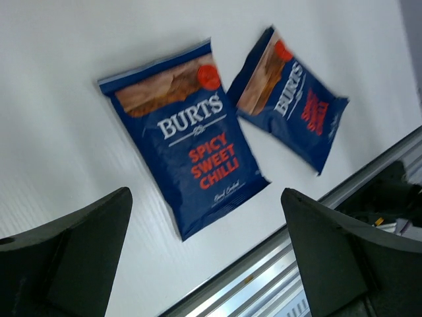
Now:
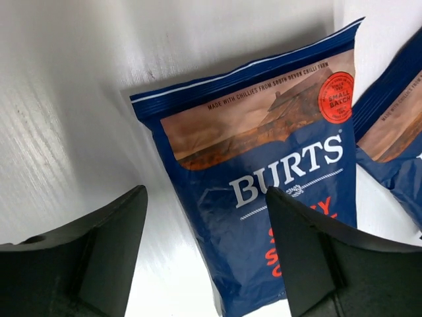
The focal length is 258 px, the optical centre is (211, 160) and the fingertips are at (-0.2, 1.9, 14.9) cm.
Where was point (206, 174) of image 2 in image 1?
[143, 119]
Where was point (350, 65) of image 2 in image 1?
[211, 61]
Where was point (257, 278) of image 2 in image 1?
[190, 187]
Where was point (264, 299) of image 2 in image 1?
[202, 208]
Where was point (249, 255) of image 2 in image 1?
[180, 169]
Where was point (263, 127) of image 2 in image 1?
[169, 93]
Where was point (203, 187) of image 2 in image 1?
[142, 126]
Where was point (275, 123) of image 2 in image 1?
[176, 91]
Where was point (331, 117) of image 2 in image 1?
[208, 87]
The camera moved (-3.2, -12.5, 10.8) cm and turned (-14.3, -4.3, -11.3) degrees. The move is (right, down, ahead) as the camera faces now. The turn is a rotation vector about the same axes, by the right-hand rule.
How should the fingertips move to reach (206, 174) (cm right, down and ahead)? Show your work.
Same point in image 1: (143, 119)
Lens distortion: small
Without the rotation = (143, 119) rotated by (14.3, 4.3, 11.3) degrees = (175, 39)
Parallax in y = 39 − 174 = -135 px
Pixels from centre = 39 − 160 = -121 px
Depth = (focal length × move down − pixels from centre × move ahead) ÷ parallax = (258 × (-12.5) − (-121) × 10.8) ÷ (-135) = (-3225 − (-1306.8)) ÷ (-135) = -1918.2 ÷ (-135) = 14.2 cm
Right of the camera = (x − centre x) × depth ÷ focal length = (206 − 211) × 14.2 ÷ 258 = -0.3 cm
Down from the camera = (y − centre y) × depth ÷ focal length = (174 − 160) × 14.2 ÷ 258 = 0.8 cm
Offset = (right, down, depth) − fingertips = (-0.3, 0.8, 14.2) − (-0.2, 1.9, 14.9) = (-0.1, -1.1, -0.7) cm
If I closed now, would that point be between the fingertips? maybe
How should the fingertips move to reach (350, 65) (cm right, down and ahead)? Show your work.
Same point in image 1: (211, 61)
Lens distortion: small
Without the rotation = (211, 61) rotated by (14.3, 4.3, 11.3) degrees = (261, -19)
Parallax in x = 261 − 350 = -89 px
Pixels from centre = 261 − 211 = 50 px
Depth = (focal length × move right − pixels from centre × move ahead) ÷ parallax = (258 × (-3.2) − 50 × 10.8) ÷ (-89) = (-825.6 − 540) ÷ (-89) = -1365.6 ÷ (-89) = 15.3 cm
Right of the camera ≈ 8.3 cm
Down from the camera ≈ -5.8 cm
Offset = (right, down, depth) − fingertips = (8.3, -5.8, 15.3) − (-0.2, 1.9, 14.9) = (8.5, -7.7, 0.4) cm
If I closed now, would that point be between the fingertips? no
